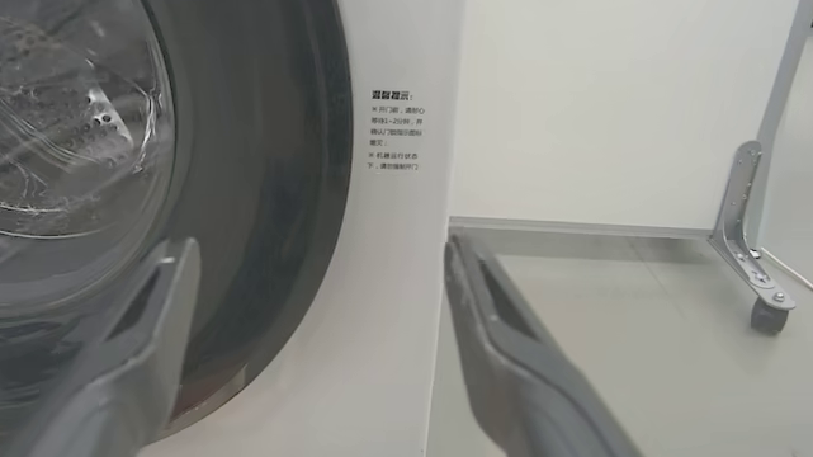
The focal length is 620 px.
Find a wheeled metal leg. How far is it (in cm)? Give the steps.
Location: (774, 304)
Opposite edges: (730, 171), (764, 332)
Size in the image = sqrt((764 - 730)^2 + (332 - 171)^2) = 165 px
Real size: about 26.5 cm
Distance from the camera = focal length * real size / size in the image = 620 * 26.5 / 165 = 99.6 cm
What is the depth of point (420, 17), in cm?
33.0
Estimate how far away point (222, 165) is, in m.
0.355
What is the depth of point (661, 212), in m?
1.044
